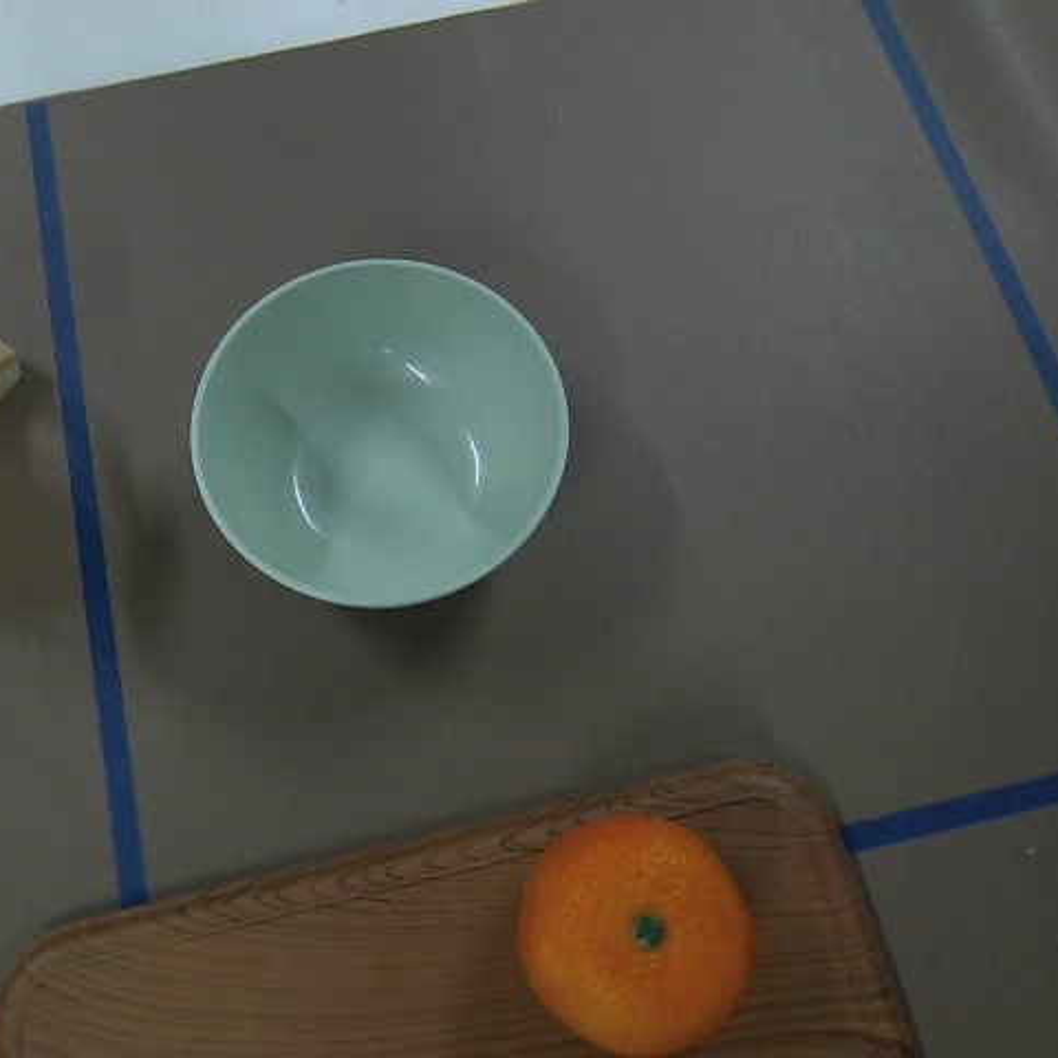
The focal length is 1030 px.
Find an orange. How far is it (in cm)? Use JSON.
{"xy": [635, 931], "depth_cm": 29.4}
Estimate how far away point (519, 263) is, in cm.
40.4
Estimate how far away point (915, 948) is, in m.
0.329
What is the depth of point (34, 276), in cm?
40.0
